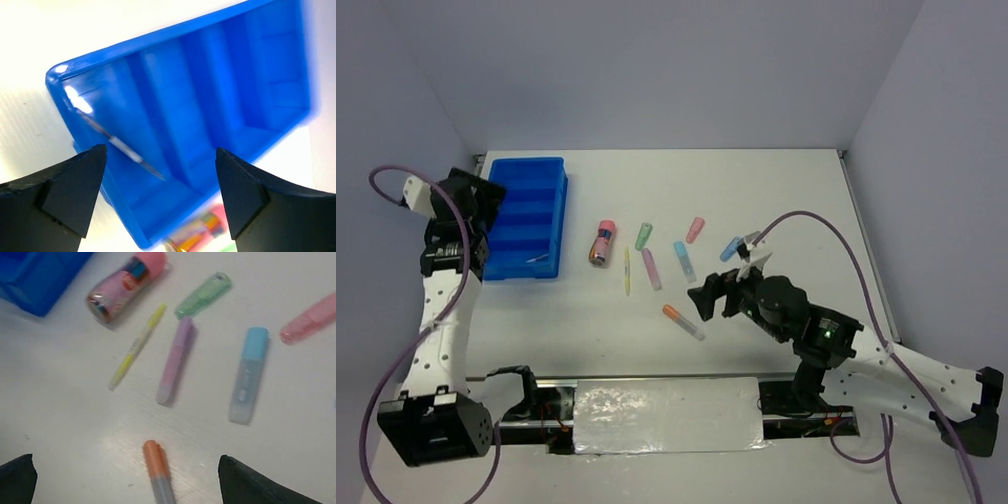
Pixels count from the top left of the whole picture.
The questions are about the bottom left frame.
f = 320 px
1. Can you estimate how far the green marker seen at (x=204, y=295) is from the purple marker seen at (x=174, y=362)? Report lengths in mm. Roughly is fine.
108mm
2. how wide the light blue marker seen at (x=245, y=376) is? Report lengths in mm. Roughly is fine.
26mm
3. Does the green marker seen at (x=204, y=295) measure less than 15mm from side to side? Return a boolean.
false
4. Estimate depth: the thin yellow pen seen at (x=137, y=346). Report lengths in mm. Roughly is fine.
425mm
